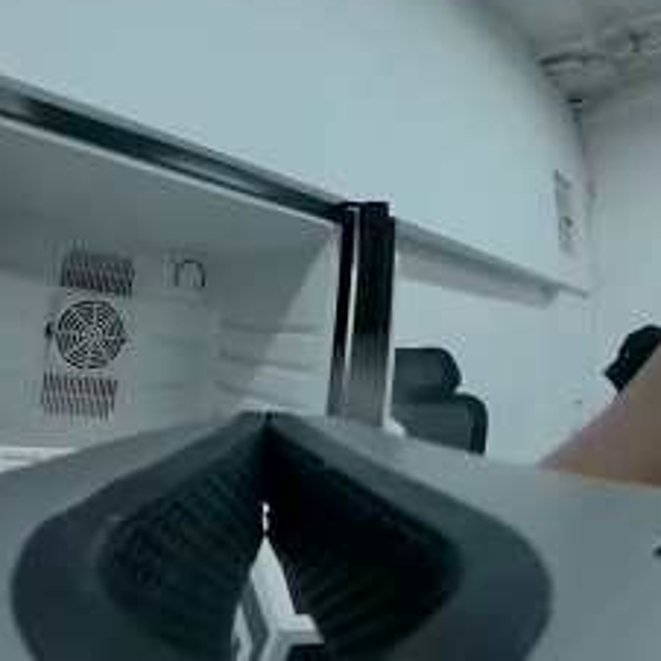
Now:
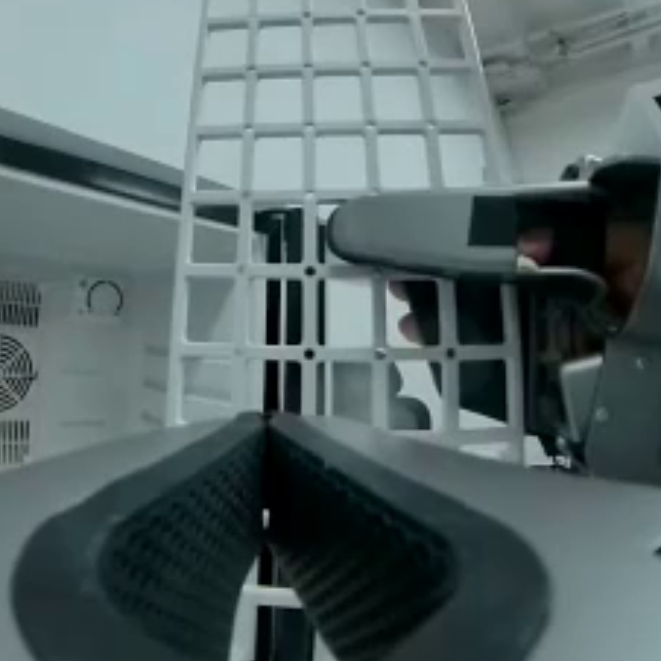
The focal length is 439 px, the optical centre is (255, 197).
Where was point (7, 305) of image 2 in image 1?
[104, 276]
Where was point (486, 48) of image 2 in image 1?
[557, 45]
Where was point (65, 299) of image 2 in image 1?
[155, 274]
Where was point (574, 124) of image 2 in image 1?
[649, 123]
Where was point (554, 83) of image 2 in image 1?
[627, 81]
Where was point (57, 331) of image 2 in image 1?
[146, 302]
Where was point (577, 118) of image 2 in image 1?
[652, 117]
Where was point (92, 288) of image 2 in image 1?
[178, 265]
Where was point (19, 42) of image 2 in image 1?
[104, 44]
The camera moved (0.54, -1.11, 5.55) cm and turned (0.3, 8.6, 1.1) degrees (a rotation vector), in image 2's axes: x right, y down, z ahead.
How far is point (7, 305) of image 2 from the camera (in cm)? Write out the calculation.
Match in image 1: (104, 276)
Lens distortion: too large to triangulate
Estimated depth ~ 42.4 cm
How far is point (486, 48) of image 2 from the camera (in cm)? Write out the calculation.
Match in image 1: (557, 45)
Lens distortion: too large to triangulate
Estimated depth ~ 289.7 cm
